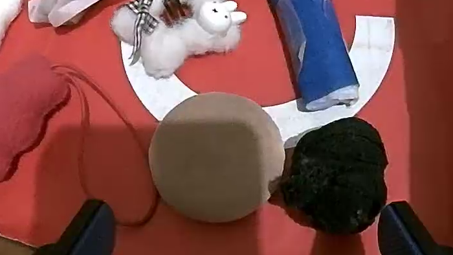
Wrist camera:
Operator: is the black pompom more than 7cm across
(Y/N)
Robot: N
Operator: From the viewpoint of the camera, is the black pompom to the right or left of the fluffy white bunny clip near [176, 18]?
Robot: Right
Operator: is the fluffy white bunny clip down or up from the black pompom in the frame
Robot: Up
